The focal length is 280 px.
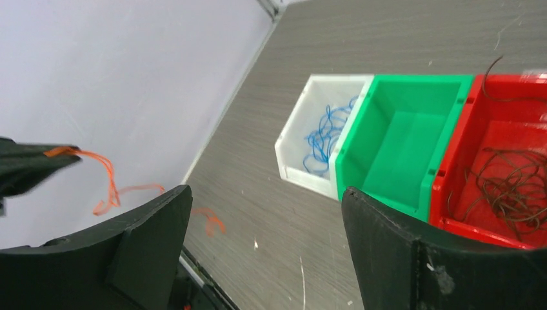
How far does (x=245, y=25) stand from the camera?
84.1cm

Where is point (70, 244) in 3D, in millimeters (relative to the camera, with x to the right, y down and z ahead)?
(-51, 22, 70)

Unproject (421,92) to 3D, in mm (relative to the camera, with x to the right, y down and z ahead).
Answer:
(199, -86, 364)

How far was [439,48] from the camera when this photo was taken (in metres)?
0.440

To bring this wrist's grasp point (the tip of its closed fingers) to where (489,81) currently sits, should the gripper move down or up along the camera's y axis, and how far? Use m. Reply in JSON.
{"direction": "up", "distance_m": 0.100}

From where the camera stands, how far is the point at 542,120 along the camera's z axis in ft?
1.006

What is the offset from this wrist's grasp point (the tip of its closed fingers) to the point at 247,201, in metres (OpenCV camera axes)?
(-0.042, 0.067, 0.409)

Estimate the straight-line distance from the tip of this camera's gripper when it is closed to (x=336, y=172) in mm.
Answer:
247

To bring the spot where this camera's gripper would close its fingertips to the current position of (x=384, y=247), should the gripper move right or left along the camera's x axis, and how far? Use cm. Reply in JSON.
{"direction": "right", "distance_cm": 4.2}

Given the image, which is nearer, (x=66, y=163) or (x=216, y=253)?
(x=66, y=163)

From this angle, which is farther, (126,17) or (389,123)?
(126,17)

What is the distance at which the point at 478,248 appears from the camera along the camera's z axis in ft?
0.214

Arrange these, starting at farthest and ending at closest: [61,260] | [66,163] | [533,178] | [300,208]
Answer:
[300,208] → [533,178] → [66,163] → [61,260]

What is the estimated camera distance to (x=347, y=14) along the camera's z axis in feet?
2.037

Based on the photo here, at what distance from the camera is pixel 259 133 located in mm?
630

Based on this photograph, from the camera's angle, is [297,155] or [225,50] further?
[225,50]

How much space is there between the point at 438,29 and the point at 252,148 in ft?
1.330

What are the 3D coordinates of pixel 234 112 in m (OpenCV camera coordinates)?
(-0.093, -0.120, 0.732)

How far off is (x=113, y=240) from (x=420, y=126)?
422 mm

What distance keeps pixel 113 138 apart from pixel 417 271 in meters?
0.747

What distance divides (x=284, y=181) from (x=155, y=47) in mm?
483

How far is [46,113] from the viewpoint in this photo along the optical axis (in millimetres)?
588

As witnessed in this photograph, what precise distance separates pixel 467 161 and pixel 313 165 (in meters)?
0.228

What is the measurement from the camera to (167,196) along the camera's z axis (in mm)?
123

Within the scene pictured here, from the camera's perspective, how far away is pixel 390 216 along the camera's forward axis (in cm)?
9.8

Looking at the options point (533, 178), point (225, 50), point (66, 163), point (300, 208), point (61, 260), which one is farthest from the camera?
point (225, 50)

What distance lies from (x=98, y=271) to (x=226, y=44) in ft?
2.740
